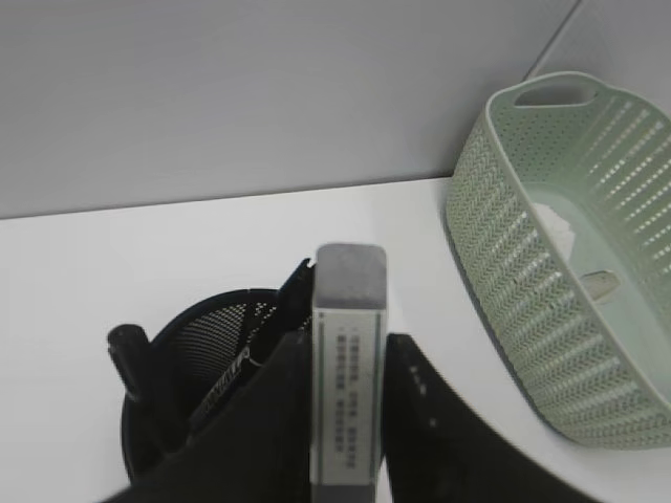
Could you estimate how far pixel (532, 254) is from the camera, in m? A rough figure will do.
0.25
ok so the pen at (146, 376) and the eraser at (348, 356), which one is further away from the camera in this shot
pen
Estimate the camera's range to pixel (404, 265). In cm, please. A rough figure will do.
32
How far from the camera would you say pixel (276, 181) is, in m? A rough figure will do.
0.32
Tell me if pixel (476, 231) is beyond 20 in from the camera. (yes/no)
No
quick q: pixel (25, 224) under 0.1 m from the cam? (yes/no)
No
